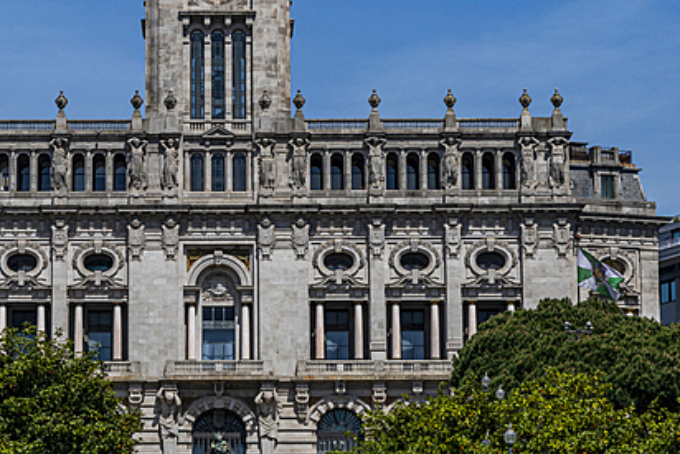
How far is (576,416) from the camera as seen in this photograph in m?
74.7

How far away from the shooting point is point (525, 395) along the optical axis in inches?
3043

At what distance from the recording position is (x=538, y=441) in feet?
242

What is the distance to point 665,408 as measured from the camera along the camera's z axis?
80.8m

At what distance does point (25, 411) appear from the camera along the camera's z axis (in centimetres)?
7796

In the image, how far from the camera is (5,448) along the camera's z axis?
7557 cm

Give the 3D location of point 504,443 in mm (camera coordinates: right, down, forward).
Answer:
(5682, 7490, 70641)

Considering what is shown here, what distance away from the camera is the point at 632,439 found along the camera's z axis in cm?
7287

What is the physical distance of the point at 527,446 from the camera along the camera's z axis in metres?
74.4

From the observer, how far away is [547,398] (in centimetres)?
7729
